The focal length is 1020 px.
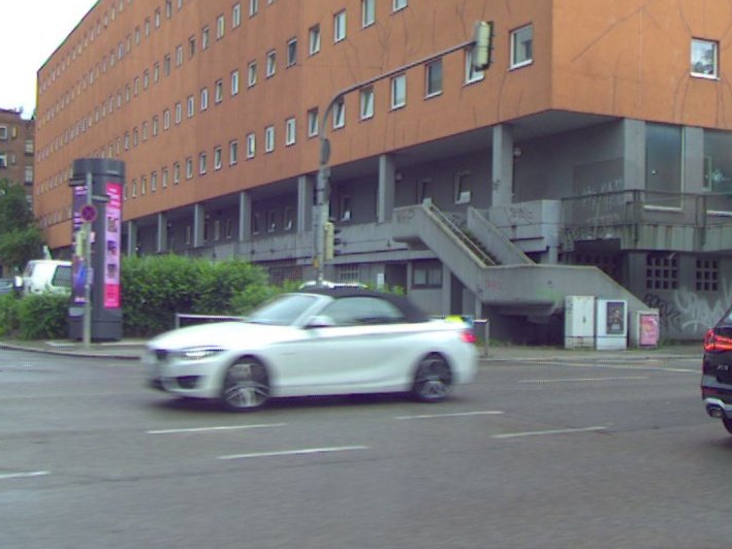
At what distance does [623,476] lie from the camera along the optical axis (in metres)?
8.00

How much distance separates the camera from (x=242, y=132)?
58202 millimetres

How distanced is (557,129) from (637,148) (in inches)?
139

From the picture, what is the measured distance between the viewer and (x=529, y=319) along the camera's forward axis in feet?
110

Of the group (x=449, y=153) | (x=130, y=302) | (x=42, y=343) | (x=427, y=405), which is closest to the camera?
(x=427, y=405)

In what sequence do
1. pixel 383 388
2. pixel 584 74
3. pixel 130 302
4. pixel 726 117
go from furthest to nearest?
pixel 726 117 > pixel 584 74 > pixel 130 302 > pixel 383 388

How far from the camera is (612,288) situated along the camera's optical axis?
31543 mm

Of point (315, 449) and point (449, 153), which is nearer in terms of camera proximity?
point (315, 449)

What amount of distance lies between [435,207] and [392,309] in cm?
2539

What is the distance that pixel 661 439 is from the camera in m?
9.86

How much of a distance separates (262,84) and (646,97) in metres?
25.2

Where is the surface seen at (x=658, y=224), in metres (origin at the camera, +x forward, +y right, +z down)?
(31.69, 8.75, -1.47)

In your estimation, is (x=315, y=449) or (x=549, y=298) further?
(x=549, y=298)

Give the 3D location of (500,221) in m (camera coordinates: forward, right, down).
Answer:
(35.51, 4.52, -1.75)

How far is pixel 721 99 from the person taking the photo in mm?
37501

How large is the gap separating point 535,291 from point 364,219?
595 inches

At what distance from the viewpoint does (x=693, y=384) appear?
971 cm

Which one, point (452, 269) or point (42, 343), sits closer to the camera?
point (42, 343)

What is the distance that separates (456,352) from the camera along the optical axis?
44.0 ft

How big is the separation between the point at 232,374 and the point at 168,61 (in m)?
62.0

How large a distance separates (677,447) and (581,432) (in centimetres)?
94

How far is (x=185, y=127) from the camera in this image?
67.4 meters

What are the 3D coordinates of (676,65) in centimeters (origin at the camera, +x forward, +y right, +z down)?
(3661, 1073, -702)
